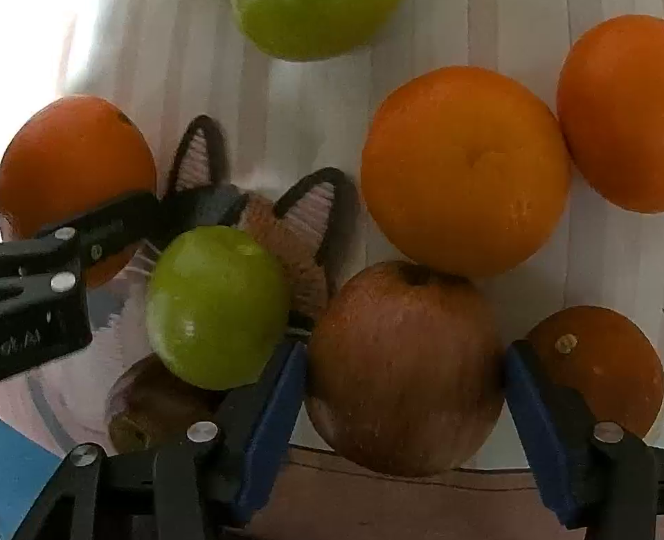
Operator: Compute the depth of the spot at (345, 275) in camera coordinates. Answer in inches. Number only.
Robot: 7.3
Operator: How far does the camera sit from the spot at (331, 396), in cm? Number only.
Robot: 12.1
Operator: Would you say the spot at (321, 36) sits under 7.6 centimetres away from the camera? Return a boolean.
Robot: false
